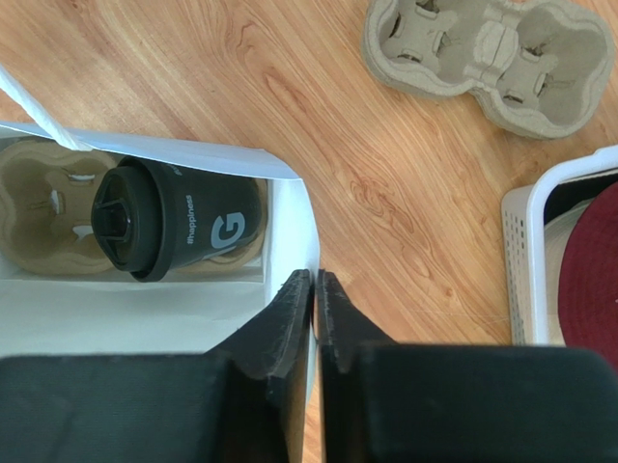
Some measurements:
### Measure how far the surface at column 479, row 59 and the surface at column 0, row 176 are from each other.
I get 15.3 inches.

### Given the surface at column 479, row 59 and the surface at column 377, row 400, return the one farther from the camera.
That's the surface at column 479, row 59.

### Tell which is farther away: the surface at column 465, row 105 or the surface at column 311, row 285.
The more distant is the surface at column 465, row 105.

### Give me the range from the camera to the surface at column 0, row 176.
The depth is 12.6 inches.

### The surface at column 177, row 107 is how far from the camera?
14.4 inches, roughly.

